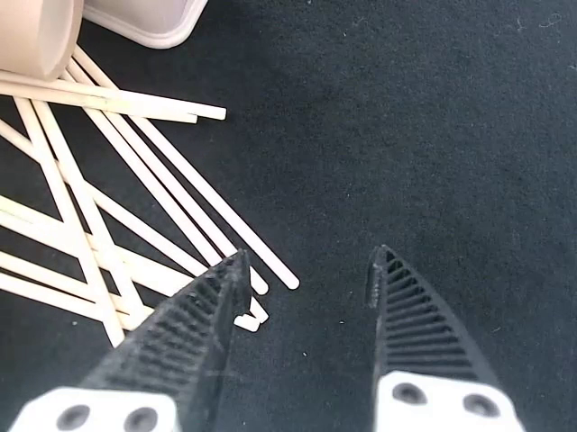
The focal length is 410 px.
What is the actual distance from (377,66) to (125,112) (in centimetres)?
14.0

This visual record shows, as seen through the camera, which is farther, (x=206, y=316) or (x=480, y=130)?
(x=480, y=130)

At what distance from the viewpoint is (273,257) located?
19.4 cm

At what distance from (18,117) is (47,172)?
0.107 ft

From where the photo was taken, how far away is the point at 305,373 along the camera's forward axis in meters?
0.184

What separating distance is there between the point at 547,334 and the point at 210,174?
0.631 ft

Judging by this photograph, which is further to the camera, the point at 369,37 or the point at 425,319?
the point at 369,37

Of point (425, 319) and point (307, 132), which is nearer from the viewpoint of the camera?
point (425, 319)

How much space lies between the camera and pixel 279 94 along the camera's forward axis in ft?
0.721

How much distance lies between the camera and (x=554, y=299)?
0.718 ft

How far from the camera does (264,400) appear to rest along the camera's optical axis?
178 millimetres

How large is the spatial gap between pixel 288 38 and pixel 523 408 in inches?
9.00

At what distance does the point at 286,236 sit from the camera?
0.199m

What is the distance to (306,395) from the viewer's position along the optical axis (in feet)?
0.595

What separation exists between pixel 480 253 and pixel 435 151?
61mm

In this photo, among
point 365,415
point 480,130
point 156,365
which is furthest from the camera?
point 480,130

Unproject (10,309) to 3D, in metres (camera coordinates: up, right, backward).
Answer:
(-0.038, -0.119, -0.167)

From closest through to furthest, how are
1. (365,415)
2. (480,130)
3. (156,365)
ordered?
(156,365)
(365,415)
(480,130)

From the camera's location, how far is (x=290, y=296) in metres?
0.192

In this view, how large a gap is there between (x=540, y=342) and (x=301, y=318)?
126 millimetres

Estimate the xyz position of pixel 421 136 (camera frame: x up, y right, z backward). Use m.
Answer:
(0.045, 0.069, -0.231)

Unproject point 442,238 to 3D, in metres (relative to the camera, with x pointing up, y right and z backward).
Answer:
(-0.012, 0.076, -0.216)

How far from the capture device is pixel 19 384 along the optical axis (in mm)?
161
